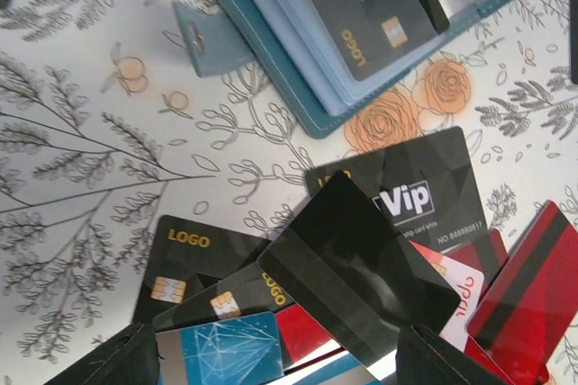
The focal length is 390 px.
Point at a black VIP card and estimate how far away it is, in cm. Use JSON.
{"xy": [414, 176], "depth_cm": 17.8}
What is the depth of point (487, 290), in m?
0.187
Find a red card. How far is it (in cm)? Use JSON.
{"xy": [536, 295], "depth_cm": 19.6}
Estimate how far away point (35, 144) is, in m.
0.134
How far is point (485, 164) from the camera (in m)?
0.191
